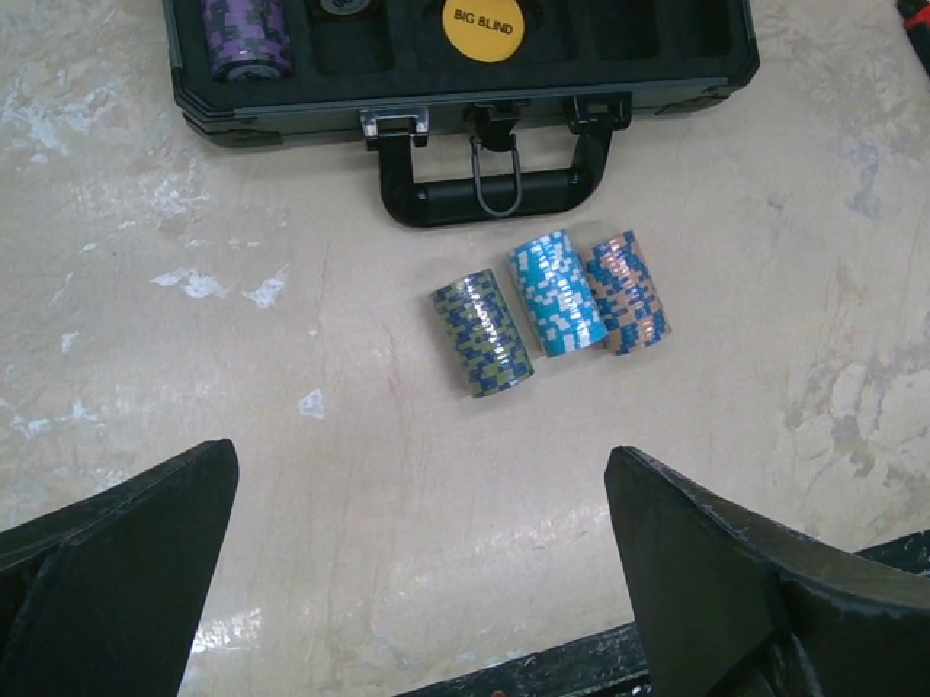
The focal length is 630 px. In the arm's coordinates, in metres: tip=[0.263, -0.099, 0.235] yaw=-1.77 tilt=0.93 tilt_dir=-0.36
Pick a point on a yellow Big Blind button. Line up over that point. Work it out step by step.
Yellow Big Blind button: pixel (491, 32)
Where the gripper would land: (353, 419)
Gap right in the image ≈ 0.070 m
Gap up in the image ≈ 0.221 m
Image right, in the arm's axes = (cos(yaw), sin(yaw)) = (cos(-1.77), sin(-1.77)) = (-0.198, -0.980)
Image up, in the arm's axes = (-sin(yaw), cos(yaw)) = (0.980, -0.198)
Move = gap right × image right + gap up × image up = 0.070 × (-0.198, -0.980) + 0.221 × (0.980, -0.198) = (0.203, -0.112) m
Target = tip + move = (0.263, -0.099) + (0.203, -0.112) = (0.466, -0.211) m
Length of the move = √(0.203² + (-0.112)²) = 0.232 m
Lined up before the move (within 0.02 m)? 0.232 ≥ 0.02, so no
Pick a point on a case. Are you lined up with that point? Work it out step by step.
Case: pixel (616, 58)
Where the gripper would land: (353, 419)
Gap right in the image ≈ 0.150 m
Gap up in the image ≈ 0.219 m
Image right, in the arm's axes = (cos(yaw), sin(yaw)) = (cos(-1.77), sin(-1.77)) = (-0.198, -0.980)
Image up, in the arm's axes = (-sin(yaw), cos(yaw)) = (0.980, -0.198)
Move = gap right × image right + gap up × image up = 0.150 × (-0.198, -0.980) + 0.219 × (0.980, -0.198) = (0.185, -0.190) m
Target = tip + move = (0.263, -0.099) + (0.185, -0.190) = (0.448, -0.289) m
Length of the move = √(0.185² + (-0.190)²) = 0.265 m
Lined up (within 0.02 m)? 0.265 ≥ 0.02, so no
